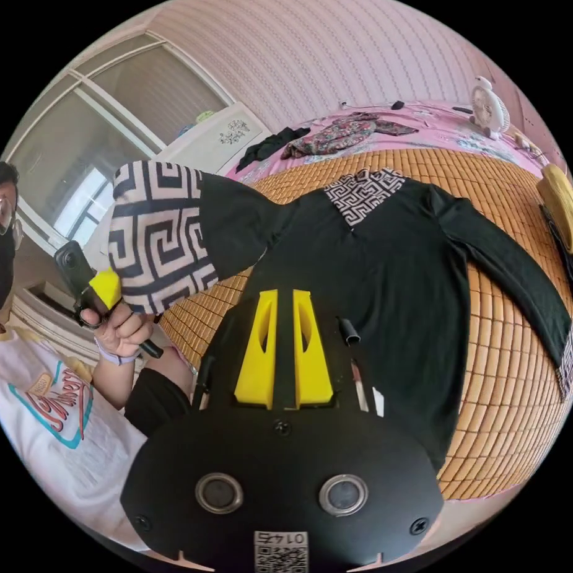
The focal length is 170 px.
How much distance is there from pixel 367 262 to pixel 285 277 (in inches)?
6.18

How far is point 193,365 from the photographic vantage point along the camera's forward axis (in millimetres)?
371

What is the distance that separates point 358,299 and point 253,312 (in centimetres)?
20.0

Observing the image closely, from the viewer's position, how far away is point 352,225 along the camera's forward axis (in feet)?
1.069

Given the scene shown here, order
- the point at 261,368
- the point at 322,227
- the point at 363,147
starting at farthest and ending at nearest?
the point at 363,147 > the point at 322,227 > the point at 261,368

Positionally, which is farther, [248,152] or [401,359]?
[248,152]

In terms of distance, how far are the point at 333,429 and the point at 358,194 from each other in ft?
1.427

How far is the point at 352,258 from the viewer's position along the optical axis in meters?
0.291

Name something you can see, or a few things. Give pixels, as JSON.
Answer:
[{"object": "patterned cuff", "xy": [155, 236]}]

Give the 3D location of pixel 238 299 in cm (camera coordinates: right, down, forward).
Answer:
(-11.0, 3.0, 39.0)

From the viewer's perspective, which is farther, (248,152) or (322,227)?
(248,152)

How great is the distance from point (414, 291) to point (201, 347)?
45.1cm

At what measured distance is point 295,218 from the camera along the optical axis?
427mm

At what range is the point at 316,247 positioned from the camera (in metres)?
0.345

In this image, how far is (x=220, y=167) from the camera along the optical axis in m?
1.082

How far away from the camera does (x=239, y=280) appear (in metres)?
0.422

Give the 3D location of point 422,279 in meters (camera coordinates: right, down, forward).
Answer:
(0.199, -0.011, 0.210)

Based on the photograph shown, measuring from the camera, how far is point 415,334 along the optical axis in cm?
18.4
